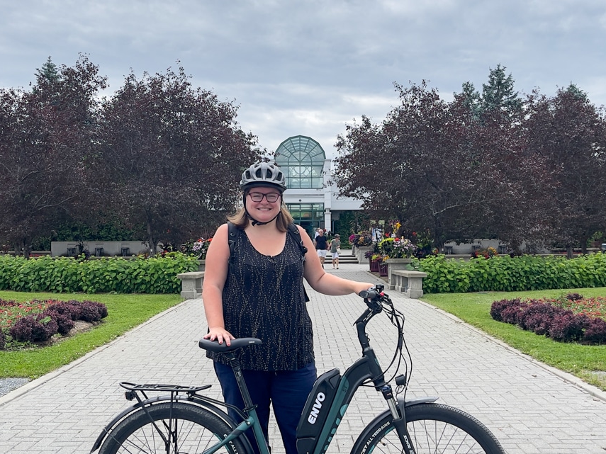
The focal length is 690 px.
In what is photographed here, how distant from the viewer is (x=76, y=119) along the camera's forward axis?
3251 centimetres

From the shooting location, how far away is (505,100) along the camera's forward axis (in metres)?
58.1

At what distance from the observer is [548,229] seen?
2365cm

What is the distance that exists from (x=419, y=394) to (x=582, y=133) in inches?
924

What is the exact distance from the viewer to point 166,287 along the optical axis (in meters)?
18.7

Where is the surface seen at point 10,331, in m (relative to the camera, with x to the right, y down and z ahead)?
(-4.34, 1.56, 10.24)

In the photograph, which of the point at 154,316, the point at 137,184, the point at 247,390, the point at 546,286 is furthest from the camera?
the point at 137,184

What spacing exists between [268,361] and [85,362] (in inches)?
234

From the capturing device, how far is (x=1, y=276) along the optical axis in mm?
19540

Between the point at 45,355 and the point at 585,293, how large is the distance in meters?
13.3

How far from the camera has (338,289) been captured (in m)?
3.68

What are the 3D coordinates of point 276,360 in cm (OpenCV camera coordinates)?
(-13, 67, 343)

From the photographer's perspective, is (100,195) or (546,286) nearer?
(546,286)

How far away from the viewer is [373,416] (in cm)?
604

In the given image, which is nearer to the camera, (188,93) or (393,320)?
(393,320)

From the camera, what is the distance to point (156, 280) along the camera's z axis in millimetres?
18733

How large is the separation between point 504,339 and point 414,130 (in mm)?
11770

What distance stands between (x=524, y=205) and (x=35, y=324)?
16.1m

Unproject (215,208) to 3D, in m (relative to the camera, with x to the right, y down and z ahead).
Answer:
(-3.13, -0.66, 24.95)

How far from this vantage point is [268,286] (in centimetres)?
348

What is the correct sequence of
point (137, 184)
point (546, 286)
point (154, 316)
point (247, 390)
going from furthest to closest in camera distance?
point (137, 184), point (546, 286), point (154, 316), point (247, 390)

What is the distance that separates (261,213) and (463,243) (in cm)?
2571
